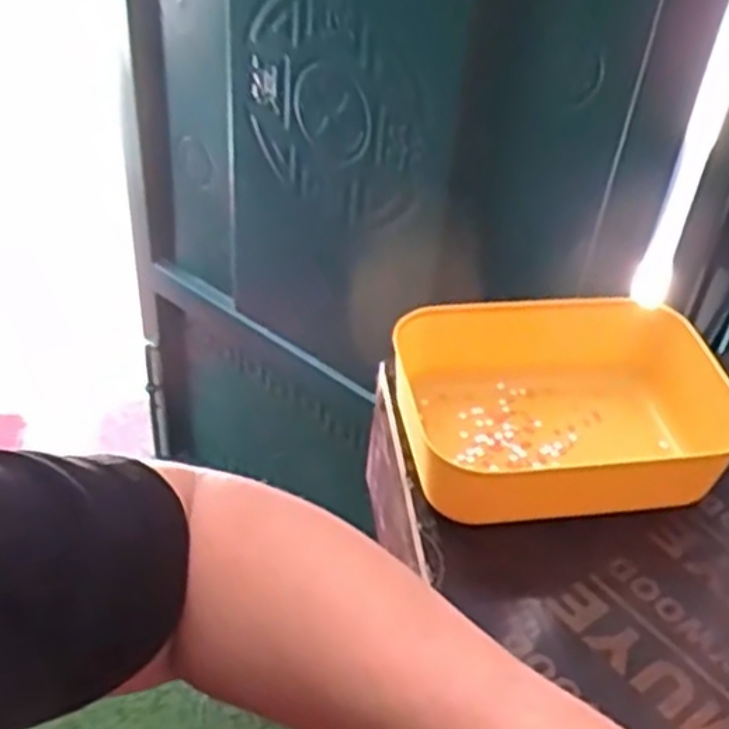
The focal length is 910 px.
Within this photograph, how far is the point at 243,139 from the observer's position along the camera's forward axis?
3.751ft

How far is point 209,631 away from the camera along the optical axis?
0.320m

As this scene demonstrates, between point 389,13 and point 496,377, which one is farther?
point 389,13

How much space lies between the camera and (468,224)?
3.112ft

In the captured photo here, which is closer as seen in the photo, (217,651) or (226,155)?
(217,651)

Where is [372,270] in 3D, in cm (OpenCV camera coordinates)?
(0.9, -10.7, 105.1)

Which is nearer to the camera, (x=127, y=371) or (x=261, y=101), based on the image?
(x=261, y=101)

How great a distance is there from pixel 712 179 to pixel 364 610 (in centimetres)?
60.2

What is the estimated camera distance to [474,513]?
1.650ft

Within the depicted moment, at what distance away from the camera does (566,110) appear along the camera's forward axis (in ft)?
2.650

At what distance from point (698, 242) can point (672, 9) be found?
0.209m

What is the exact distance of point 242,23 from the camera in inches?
39.82

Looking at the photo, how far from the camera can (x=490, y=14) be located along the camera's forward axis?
85.3cm

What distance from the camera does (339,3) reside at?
2.987 feet

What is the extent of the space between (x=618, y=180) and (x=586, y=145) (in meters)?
0.055

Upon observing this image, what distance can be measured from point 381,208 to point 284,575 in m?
0.729

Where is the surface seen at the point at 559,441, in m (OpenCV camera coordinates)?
(0.122, 0.049, 0.568)

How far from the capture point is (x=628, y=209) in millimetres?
789

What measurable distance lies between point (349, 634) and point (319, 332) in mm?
909

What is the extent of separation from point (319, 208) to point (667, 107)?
451mm

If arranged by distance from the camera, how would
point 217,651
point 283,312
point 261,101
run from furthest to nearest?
1. point 283,312
2. point 261,101
3. point 217,651

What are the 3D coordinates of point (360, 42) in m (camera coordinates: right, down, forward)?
(-0.004, -0.320, 0.926)

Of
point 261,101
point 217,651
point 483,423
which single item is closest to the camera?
point 217,651
